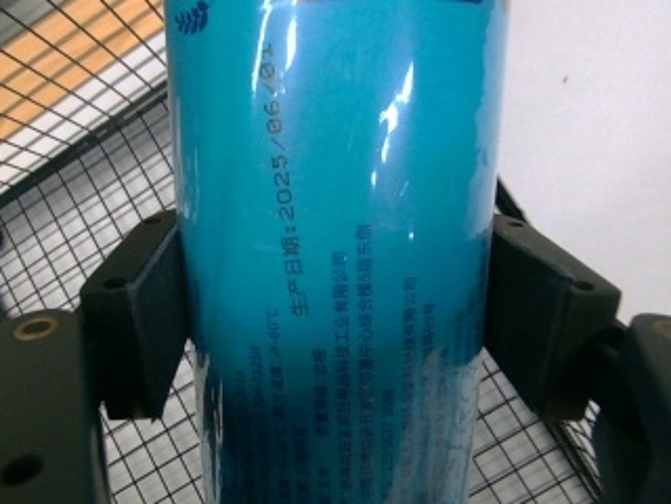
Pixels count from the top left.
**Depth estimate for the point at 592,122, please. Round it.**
The camera is 21 cm from the point at 592,122.

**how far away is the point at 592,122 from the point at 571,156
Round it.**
Roughly 2 cm in a straight line.

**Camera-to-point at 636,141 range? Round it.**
Maybe 21 cm.

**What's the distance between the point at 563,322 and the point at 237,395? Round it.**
approx 6 cm

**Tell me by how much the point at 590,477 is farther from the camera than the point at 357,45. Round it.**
Looks like 13 cm.

